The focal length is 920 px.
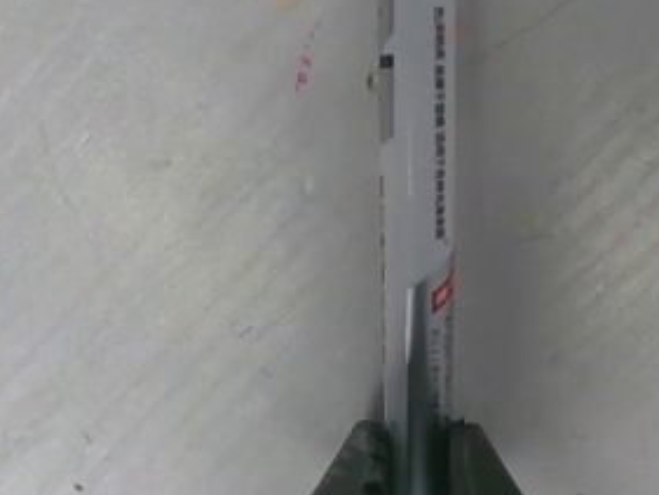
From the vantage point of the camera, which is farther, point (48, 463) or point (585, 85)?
point (48, 463)

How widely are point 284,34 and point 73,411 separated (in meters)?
0.071

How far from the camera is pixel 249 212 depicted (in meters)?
0.138

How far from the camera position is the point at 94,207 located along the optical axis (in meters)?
0.141

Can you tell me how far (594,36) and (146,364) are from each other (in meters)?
0.085

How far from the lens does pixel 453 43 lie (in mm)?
124

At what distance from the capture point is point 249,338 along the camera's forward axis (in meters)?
0.145

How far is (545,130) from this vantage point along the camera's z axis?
0.129 meters

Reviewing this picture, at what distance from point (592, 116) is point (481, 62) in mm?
17

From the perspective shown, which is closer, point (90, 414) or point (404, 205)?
point (404, 205)

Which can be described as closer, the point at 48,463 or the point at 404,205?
the point at 404,205

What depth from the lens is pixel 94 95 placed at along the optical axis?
13.5 cm

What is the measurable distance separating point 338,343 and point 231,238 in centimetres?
2.3

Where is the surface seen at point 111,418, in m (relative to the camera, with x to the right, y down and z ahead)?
(-0.036, 0.028, 0.153)

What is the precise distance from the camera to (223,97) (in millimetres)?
133

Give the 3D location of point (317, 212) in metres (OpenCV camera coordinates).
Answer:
(-0.001, -0.005, 0.137)

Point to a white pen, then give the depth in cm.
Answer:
(425, 165), 12.8 cm

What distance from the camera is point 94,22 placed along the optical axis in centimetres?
13.2
